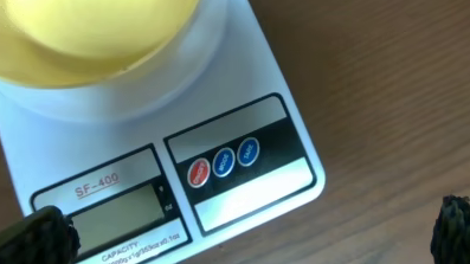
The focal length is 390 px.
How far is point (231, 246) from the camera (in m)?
0.214
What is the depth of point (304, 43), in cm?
24.2
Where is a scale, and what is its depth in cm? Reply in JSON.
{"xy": [169, 156], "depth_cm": 20.4}
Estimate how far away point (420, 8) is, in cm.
25.1
